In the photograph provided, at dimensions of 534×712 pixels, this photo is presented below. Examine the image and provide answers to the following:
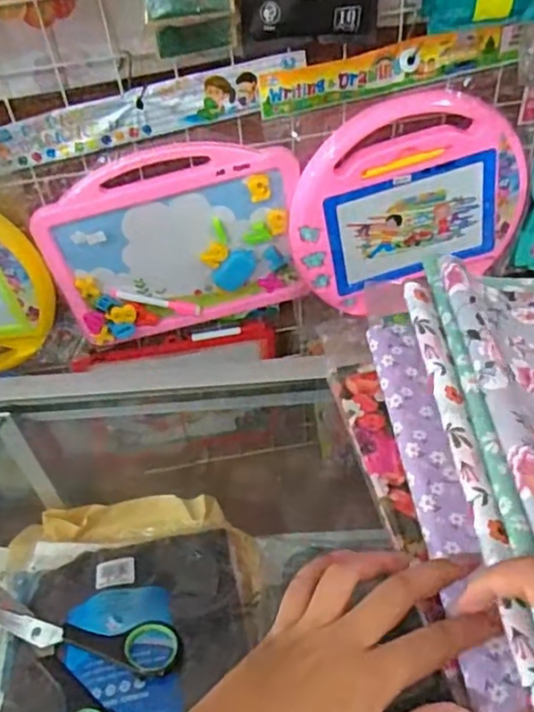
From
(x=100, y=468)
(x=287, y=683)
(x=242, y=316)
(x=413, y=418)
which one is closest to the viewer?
(x=287, y=683)

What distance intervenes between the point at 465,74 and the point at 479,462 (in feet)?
1.552

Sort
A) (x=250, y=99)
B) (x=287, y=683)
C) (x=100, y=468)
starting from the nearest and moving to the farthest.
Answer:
(x=287, y=683) < (x=250, y=99) < (x=100, y=468)

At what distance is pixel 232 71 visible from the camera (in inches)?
24.81

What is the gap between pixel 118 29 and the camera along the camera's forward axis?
591mm

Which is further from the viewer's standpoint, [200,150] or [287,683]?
[200,150]

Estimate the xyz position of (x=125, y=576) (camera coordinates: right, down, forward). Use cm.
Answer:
(-12.1, 18.9, 54.4)

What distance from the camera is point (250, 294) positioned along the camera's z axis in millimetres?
811

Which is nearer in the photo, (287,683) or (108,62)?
(287,683)

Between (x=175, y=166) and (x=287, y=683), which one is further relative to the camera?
(x=175, y=166)

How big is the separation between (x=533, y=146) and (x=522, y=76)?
101 millimetres

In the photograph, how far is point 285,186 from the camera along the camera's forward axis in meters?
0.710

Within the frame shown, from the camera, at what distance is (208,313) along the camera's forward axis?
82.4cm

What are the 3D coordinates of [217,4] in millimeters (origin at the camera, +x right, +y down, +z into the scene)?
(-41, -291, 528)

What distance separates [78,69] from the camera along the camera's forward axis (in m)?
0.610

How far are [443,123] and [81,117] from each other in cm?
38.3

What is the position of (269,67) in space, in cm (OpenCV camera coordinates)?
(0.2, -28.5, 63.2)

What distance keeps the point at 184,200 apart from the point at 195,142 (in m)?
0.068

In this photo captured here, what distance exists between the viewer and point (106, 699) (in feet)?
1.514

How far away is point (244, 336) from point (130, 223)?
9.29 inches

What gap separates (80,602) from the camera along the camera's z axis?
533 mm

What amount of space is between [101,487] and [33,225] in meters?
0.452

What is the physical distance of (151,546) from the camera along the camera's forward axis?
0.573 meters
